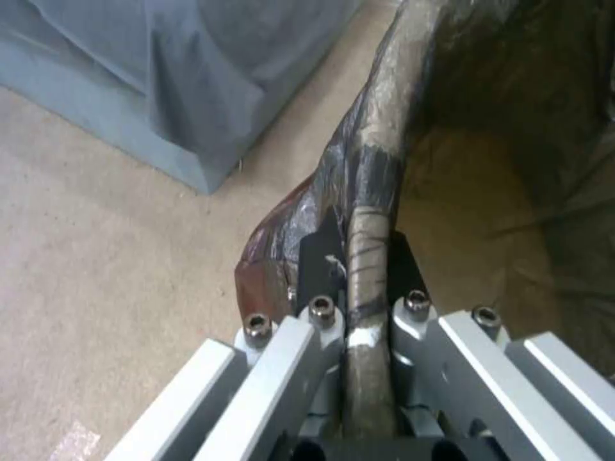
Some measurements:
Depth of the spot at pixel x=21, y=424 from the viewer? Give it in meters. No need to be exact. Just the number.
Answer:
0.42
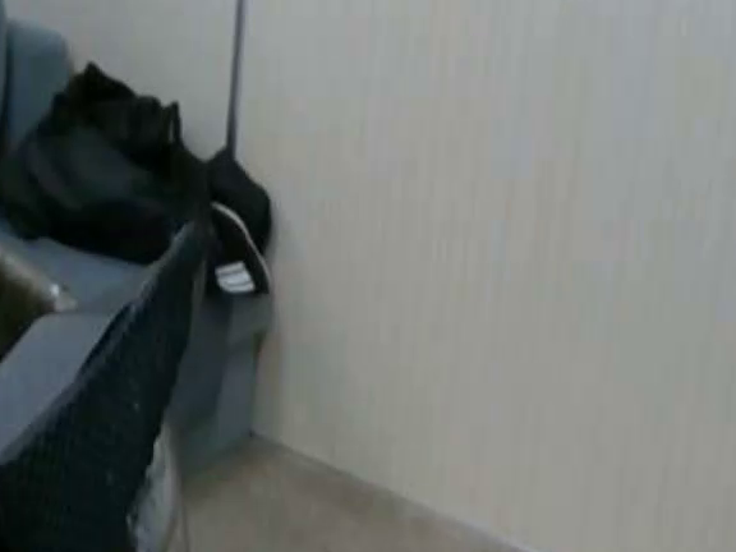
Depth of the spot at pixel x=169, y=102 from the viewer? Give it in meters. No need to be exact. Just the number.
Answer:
1.32
